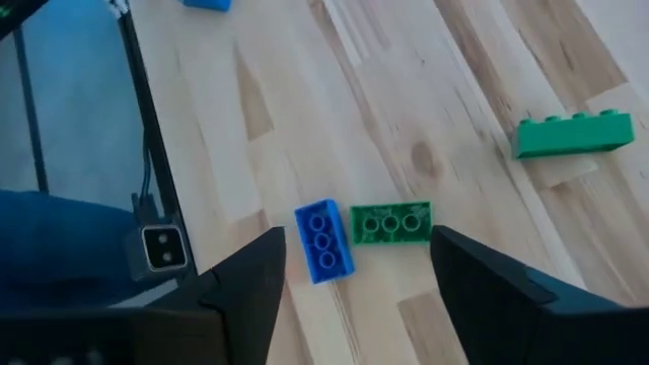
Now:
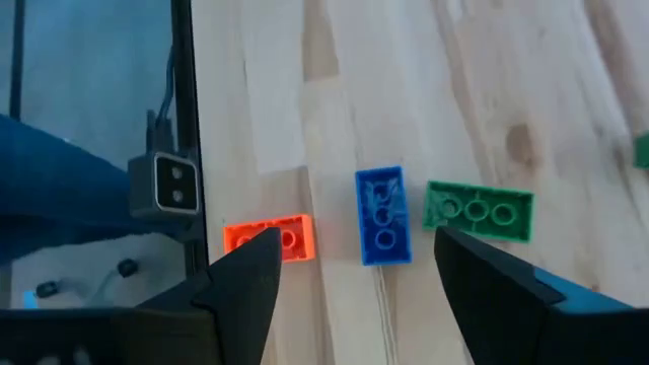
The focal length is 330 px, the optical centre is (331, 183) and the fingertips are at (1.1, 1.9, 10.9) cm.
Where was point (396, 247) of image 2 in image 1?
[336, 265]
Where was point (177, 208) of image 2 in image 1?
[169, 266]
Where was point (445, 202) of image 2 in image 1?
[367, 221]
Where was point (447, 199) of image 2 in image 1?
[368, 218]
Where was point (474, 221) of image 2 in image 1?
[390, 232]
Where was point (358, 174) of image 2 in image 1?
[296, 212]
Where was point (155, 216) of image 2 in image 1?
[153, 276]
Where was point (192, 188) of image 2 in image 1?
[178, 246]
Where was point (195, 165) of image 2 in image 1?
[178, 227]
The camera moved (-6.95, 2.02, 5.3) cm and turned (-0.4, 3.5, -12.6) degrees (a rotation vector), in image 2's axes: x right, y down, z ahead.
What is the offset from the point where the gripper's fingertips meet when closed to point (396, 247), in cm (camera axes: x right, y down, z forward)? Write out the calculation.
Same point in image 1: (336, 265)
Lens distortion: small
Without the rotation = (336, 265) rotated by (0.4, -3.5, 12.6) degrees = (298, 260)
Disparity in x = 298 - 396 = -98 px
Pixels from centre = 298 - 331 = -33 px
Depth = (focal length * move right - pixels from centre * move ahead) / disparity = (330 * (-6.95) - (-33) * 5.3) / (-98) = (-2293.5 - (-174.9)) / (-98) = -2118.6 / (-98) = 21.6 cm
Right of the camera = (x - centre x) * depth / focal length = (396 - 331) * 21.6 / 330 = 4.3 cm
Down from the camera = (y - centre y) * depth / focal length = (247 - 183) * 21.6 / 330 = 4.2 cm
Offset = (right, down, depth) - fingertips = (4.3, 4.2, 21.6) - (1.1, 1.9, 10.9) = (3.2, 2.3, 10.7) cm
Is that point where the fingertips would close? no
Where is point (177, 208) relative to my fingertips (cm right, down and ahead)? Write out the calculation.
Same point in image 1: (169, 266)
Lens distortion: small
Without the rotation = (169, 266) rotated by (0.4, -3.5, 12.6) degrees = (129, 226)
Disparity in x = 129 - 177 = -48 px
Pixels from centre = 129 - 331 = -202 px
Depth = (focal length * move right - pixels from centre * move ahead) / disparity = (330 * (-6.95) - (-202) * 5.3) / (-48) = (-2293.5 - (-1070.6)) / (-48) = -1222.9 / (-48) = 25.5 cm
Right of the camera = (x - centre x) * depth / focal length = (177 - 331) * 25.5 / 330 = -11.9 cm
Down from the camera = (y - centre y) * depth / focal length = (208 - 183) * 25.5 / 330 = 1.9 cm
Offset = (right, down, depth) - fingertips = (-11.9, 1.9, 25.5) - (1.1, 1.9, 10.9) = (-13.0, 0.0, 14.6) cm
Is that point where the fingertips would close? no
